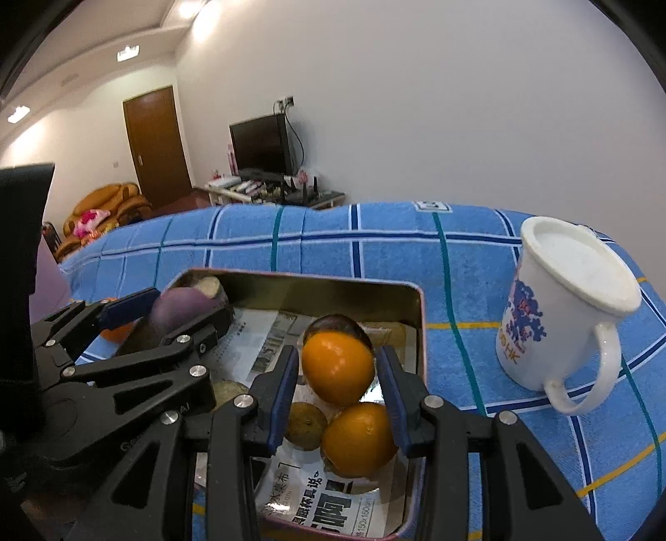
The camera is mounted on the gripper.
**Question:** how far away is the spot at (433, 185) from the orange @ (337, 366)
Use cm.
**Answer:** roughly 118.3 cm

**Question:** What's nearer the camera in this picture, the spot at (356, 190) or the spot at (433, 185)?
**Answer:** the spot at (433, 185)

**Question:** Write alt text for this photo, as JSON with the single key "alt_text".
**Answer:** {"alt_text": "Black robotic gripper over a metal tray of fruit lined with newspaper, beside a white floral mug on a blue checked cloth"}

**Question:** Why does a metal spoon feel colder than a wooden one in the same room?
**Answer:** Metal conducts heat away from your hand faster than wood does.

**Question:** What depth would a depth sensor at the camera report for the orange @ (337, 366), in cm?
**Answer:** roughly 10.8 cm

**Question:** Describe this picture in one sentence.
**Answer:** Black gripper fingers reach toward orange fruit in a newspaper-lined metal tray on a blue checked cloth, with a white lidded mug to the right and a living room behind.

